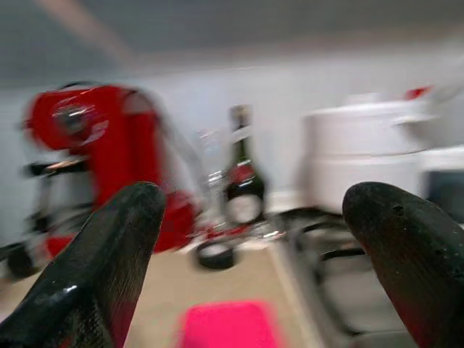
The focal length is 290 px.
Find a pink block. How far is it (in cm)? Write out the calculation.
Pixel: (228, 324)
Edge pixels: (182, 324), (276, 324)
Apparent size = 276 - 182 = 94 px
True size ≈ 6.3 cm
Distance from the camera = focal length * true size / apparent size = 290 * 6.3 / 94 = 19.4 cm
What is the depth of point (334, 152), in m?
0.463
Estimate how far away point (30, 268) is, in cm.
42.7
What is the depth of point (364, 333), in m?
0.249
